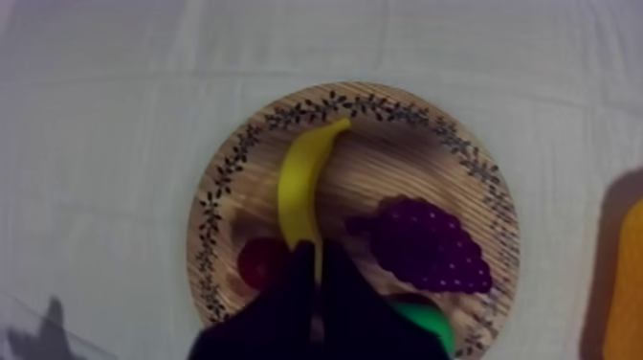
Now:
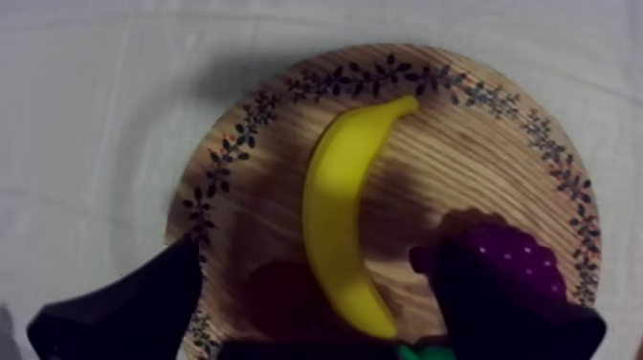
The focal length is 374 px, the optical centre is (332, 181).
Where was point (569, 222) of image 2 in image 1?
[482, 200]
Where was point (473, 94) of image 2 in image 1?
[392, 112]
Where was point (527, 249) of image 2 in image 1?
[432, 215]
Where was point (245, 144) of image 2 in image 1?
[240, 160]
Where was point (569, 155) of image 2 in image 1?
[475, 148]
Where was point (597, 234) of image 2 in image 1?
[511, 208]
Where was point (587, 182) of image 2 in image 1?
[494, 167]
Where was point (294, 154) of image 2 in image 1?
[272, 165]
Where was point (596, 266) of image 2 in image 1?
[515, 235]
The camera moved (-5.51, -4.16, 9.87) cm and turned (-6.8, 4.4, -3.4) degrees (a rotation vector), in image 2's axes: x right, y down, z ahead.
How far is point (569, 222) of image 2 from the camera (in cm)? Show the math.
In image 1: (482, 200)
Lens distortion: too large to triangulate
Estimated depth ≈ 21.6 cm
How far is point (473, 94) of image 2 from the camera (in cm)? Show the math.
In image 1: (392, 112)
Lens distortion: too large to triangulate
Estimated depth ≈ 21.8 cm
